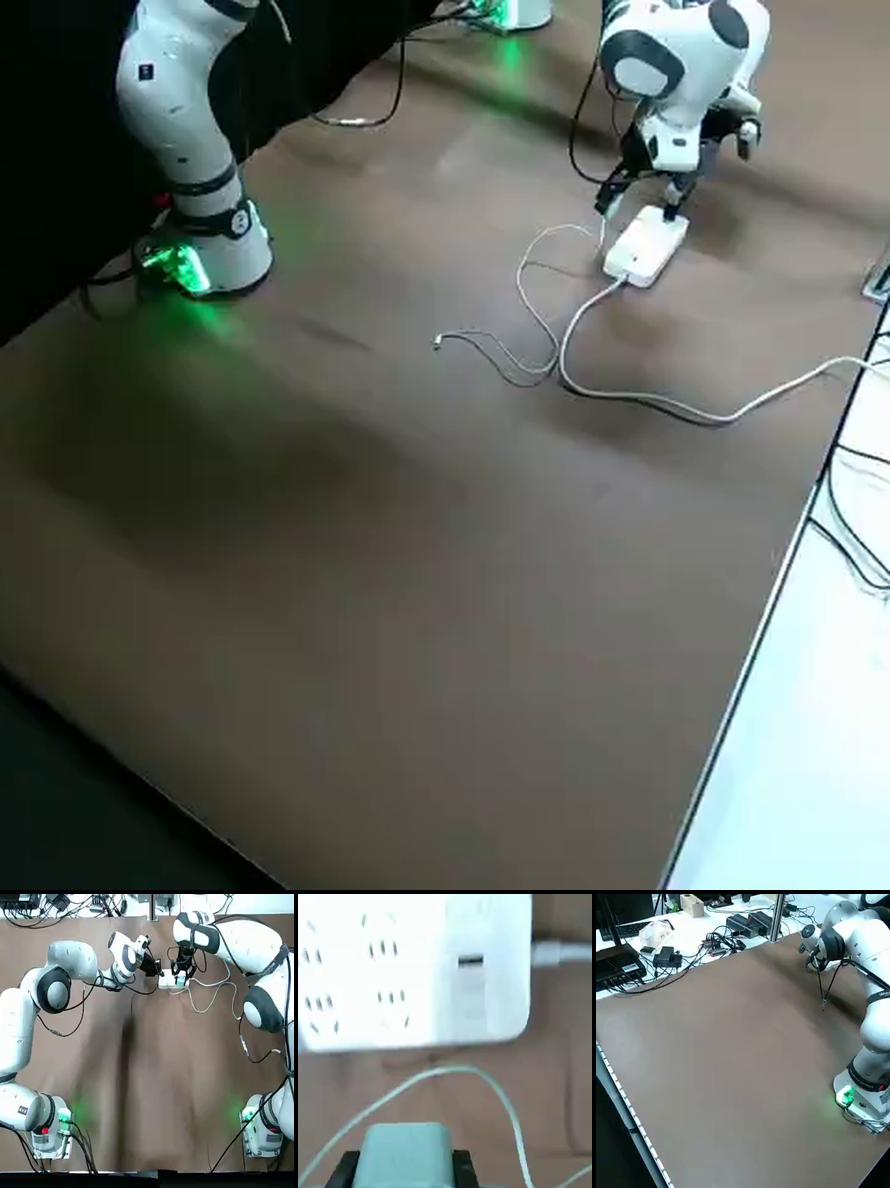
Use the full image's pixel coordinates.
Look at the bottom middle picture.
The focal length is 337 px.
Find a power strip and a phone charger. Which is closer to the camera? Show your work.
Power strip: at (366, 959), depth ≈ 17.2 cm
Phone charger: at (402, 1179), depth ≈ 12.2 cm
Depths: 12.2 < 17.2
Closer to the camera: phone charger
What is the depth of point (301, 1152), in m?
0.281
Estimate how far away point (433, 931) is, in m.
0.163
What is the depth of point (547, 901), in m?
0.179
